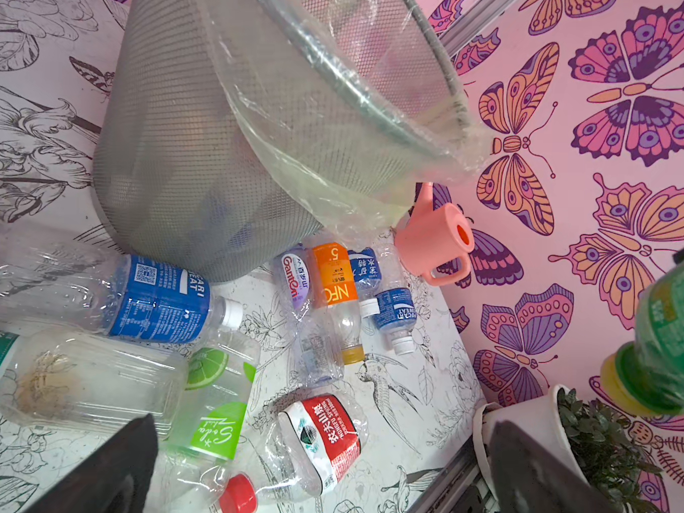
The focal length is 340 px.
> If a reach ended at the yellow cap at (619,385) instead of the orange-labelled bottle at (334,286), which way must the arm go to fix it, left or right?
Left
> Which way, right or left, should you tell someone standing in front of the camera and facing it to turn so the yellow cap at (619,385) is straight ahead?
Left
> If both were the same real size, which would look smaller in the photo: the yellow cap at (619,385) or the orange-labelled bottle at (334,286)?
The orange-labelled bottle
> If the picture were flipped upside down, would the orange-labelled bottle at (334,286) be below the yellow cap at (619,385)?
Yes
